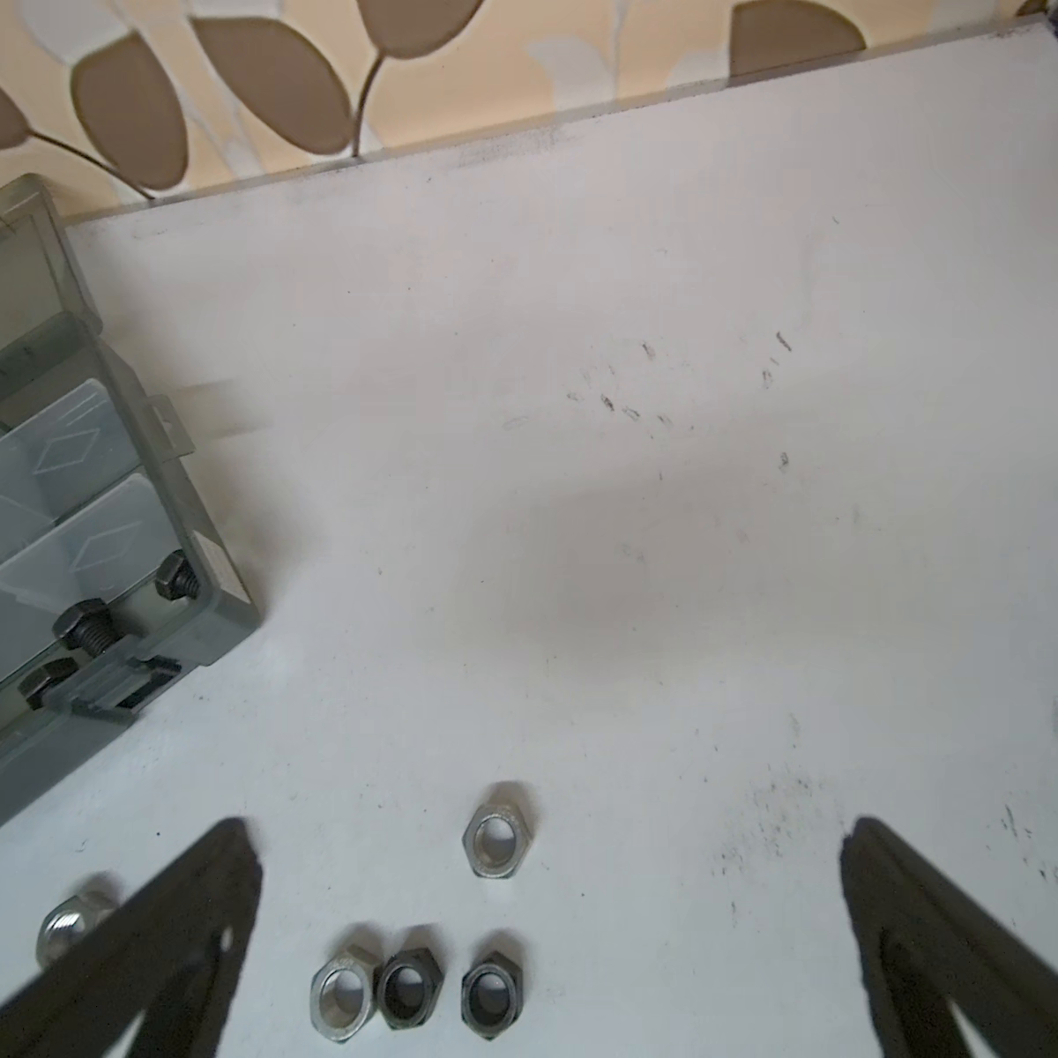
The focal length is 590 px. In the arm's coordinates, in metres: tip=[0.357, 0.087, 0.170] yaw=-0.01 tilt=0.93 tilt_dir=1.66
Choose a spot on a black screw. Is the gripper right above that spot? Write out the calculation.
Black screw: at (85, 629)
Where the gripper would land: (596, 845)
Error right in the image ≈ -0.242 m
Error up in the image ≈ 0.083 m
Image right, in the arm's axes = (cos(yaw), sin(yaw)) = (cos(-0.01), sin(-0.01)) = (1.000, -0.010)
Image up, in the arm's axes = (-sin(yaw), cos(yaw)) = (0.010, 1.000)
Move = error right × image right + error up × image up = -0.242 × (1.000, -0.010) + 0.083 × (0.010, 1.000) = (-0.241, 0.085) m
Goal = tip + move = (0.357, 0.087) + (-0.241, 0.085) = (0.116, 0.172) m
Distance to move = √((-0.241)² + 0.085²) = 0.256 m
Lined up (within 0.02 m)? 0.256 ≥ 0.02, so no
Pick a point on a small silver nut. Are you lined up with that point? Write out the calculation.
Small silver nut: at (344, 986)
Where the gripper would land: (596, 845)
Error right in the image ≈ -0.098 m
Error up in the image ≈ -0.046 m
Image right, in the arm's axes = (cos(yaw), sin(yaw)) = (cos(-0.01), sin(-0.01)) = (1.000, -0.010)
Image up, in the arm's axes = (-sin(yaw), cos(yaw)) = (0.010, 1.000)
Move = error right × image right + error up × image up = -0.098 × (1.000, -0.010) + (-0.046) × (0.010, 1.000) = (-0.098, -0.045) m
Goal = tip + move = (0.357, 0.087) + (-0.098, -0.045) = (0.259, 0.042) m
Distance to move = √((-0.098)² + (-0.045)²) = 0.108 m
Lined up (within 0.02 m)? 0.108 ≥ 0.02, so no
